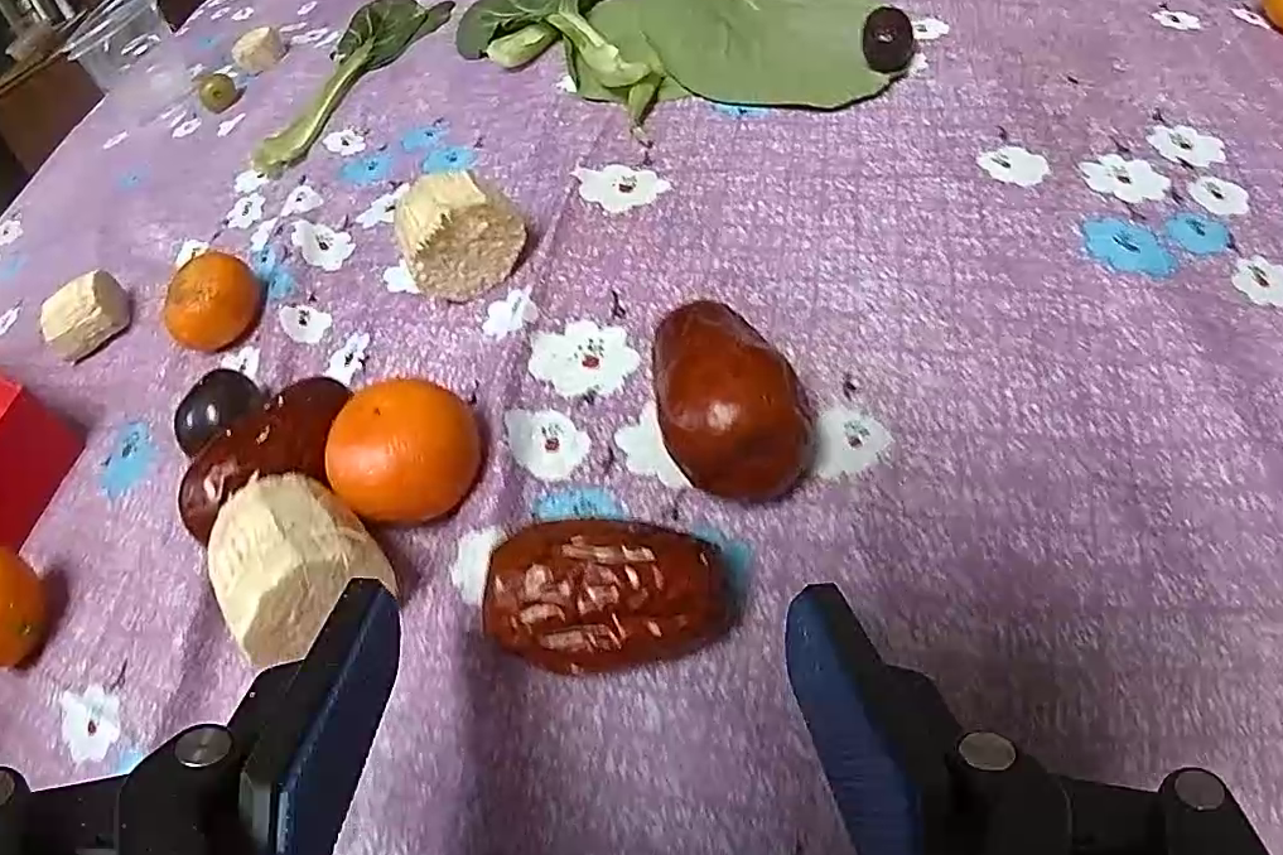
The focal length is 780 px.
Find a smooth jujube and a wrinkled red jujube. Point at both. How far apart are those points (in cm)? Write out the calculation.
Smooth jujube: at (729, 401), depth ≈ 13.7 cm
Wrinkled red jujube: at (603, 595), depth ≈ 12.7 cm
Difference in the image plane ≈ 4.0 cm
Depth difference = 13.7 − 12.7 = 1.0 cm
Distance = √(difference in the image plane² + depth difference²) = √(4.0² + 1.0²) = 4.1 cm
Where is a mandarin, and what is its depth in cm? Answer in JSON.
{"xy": [401, 449], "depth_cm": 15.6}
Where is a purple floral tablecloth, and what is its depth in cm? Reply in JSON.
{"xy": [1167, 405], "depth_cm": 13.3}
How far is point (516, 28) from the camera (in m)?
0.32
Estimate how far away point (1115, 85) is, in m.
0.20
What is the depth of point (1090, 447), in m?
0.14
